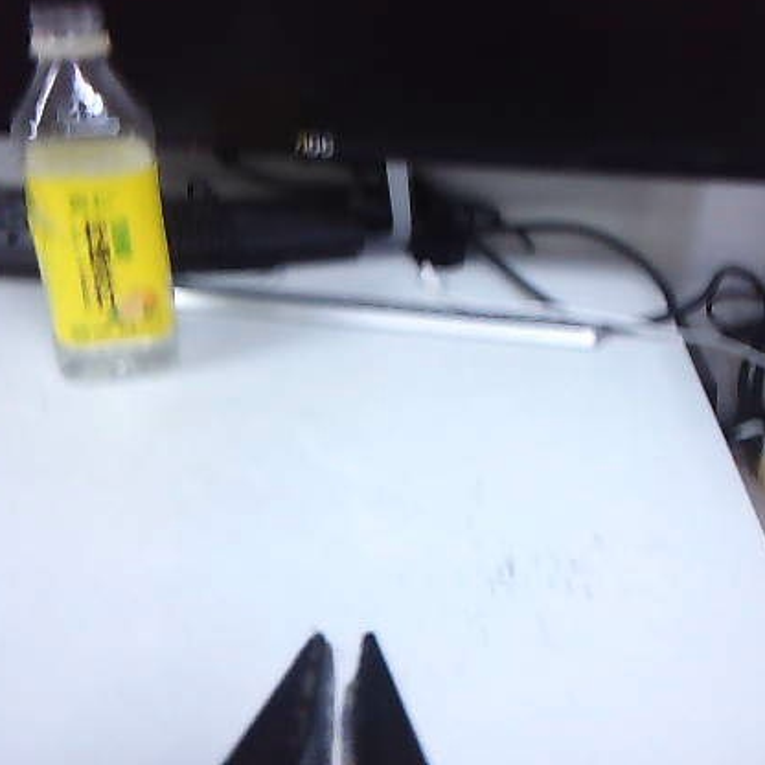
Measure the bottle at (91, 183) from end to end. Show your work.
True size ≈ 16.6 cm
Opposite edges: (61, 5), (125, 373)
Size in pixels = sqrt((125 - 61)^2 + (373 - 5)^2) = 374 px
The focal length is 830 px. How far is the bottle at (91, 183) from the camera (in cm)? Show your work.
Distance = focal length * true size / size in pixels = 830 * 16.6 / 374 = 36.8 cm
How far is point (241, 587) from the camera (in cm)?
28.2
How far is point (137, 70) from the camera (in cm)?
48.9
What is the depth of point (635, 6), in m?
0.43
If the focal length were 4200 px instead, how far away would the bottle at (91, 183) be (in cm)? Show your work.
Distance = focal length * true size / size in pixels = 4200 * 16.6 / 374 = 186.4 cm
